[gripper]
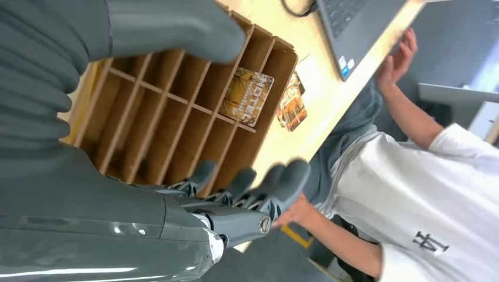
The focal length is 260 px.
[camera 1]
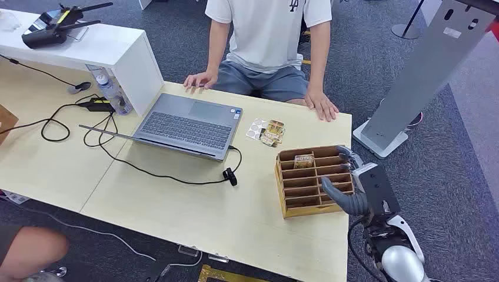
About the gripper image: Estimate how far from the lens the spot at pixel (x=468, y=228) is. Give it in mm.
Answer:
715 mm
